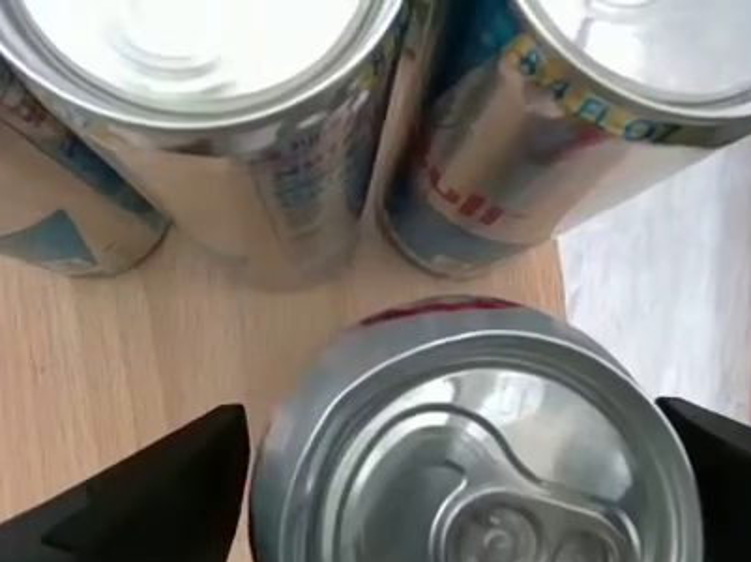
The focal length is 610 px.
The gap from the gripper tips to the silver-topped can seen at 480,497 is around 3.5 centimetres.
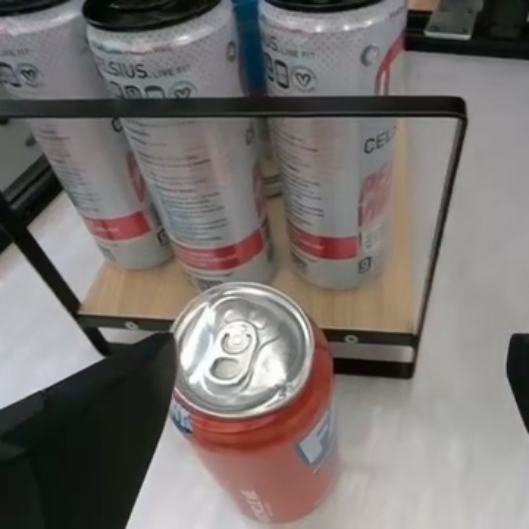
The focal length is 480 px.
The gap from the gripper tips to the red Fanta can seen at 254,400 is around 5.4 centimetres.
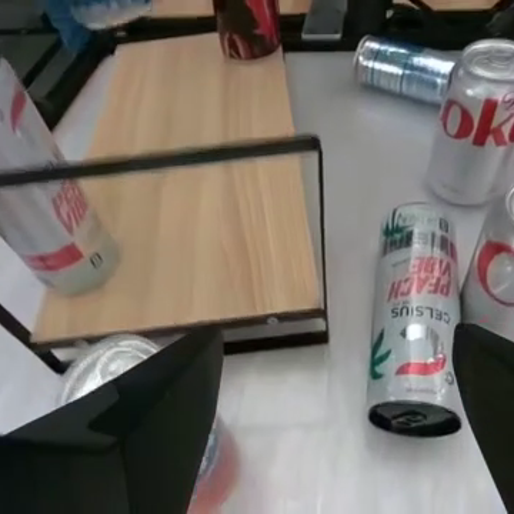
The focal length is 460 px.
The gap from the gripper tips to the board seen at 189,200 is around 28.8 centimetres.
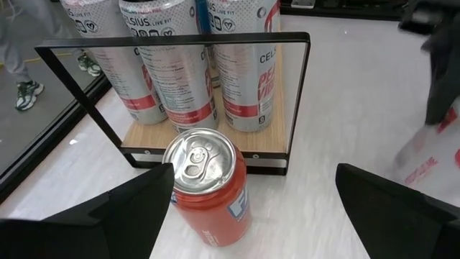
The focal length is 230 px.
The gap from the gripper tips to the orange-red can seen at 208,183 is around 5.1 centimetres.
